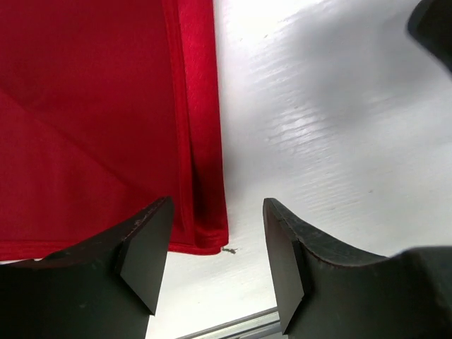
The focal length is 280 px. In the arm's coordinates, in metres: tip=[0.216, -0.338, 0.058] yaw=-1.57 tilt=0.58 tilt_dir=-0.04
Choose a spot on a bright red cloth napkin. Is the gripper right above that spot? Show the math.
Bright red cloth napkin: at (110, 114)
Where the gripper would land: (217, 177)
Gap right in the picture: about -0.068 m
Gap up in the picture: about 0.044 m
Picture right, in the arm's axes = (cos(yaw), sin(yaw)) = (cos(-1.57), sin(-1.57)) = (0.001, -1.000)
Picture up, in the arm's axes = (-sin(yaw), cos(yaw)) = (1.000, 0.001)
Move = gap right * picture right + gap up * picture up = -0.068 * (0.001, -1.000) + 0.044 * (1.000, 0.001) = (0.044, 0.068) m
Goal = tip + move = (0.216, -0.338) + (0.044, 0.068) = (0.260, -0.270) m
Distance to move = sqrt(0.044^2 + 0.068^2) = 0.081 m
Lined up (within 0.02 m)? 0.081 >= 0.02, so no
